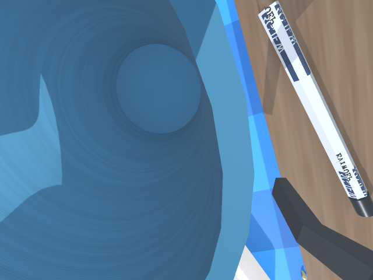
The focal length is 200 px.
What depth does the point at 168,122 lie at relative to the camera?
0.424ft

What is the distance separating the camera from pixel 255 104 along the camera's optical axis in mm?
121

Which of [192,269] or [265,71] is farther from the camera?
[265,71]

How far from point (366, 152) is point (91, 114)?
0.157m

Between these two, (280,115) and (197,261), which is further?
(280,115)

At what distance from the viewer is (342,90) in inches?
4.38

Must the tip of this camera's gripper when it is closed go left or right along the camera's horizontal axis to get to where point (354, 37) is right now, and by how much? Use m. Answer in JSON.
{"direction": "right", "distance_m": 0.093}

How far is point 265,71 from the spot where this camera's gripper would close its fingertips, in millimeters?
82

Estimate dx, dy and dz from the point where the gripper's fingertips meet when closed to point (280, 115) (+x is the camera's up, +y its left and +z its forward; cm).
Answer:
(3.9, -6.4, 1.2)

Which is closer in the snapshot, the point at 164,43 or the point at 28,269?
the point at 28,269

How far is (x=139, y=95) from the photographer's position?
126mm

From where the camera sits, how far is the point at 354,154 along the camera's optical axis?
4.78 inches

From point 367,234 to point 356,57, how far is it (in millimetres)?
116

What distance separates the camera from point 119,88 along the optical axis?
12.7 centimetres

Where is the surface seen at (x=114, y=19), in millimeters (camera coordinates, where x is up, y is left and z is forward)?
(45, 27, 77)

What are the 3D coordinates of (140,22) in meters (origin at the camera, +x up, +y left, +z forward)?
(0.045, 0.018, 0.078)

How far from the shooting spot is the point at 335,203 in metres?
0.134

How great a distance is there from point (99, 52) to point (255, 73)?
83 millimetres

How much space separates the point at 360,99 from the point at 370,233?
9.3 cm

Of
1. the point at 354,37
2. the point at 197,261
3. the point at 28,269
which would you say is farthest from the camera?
the point at 354,37

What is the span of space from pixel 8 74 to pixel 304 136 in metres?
0.142

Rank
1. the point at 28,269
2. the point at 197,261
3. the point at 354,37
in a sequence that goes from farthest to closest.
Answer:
the point at 354,37 > the point at 28,269 > the point at 197,261

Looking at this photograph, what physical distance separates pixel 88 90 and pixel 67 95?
0.013 m

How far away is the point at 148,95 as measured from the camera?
0.412 ft

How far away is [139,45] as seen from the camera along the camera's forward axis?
0.374 feet

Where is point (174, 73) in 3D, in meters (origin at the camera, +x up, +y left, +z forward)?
(0.039, 0.007, 0.118)
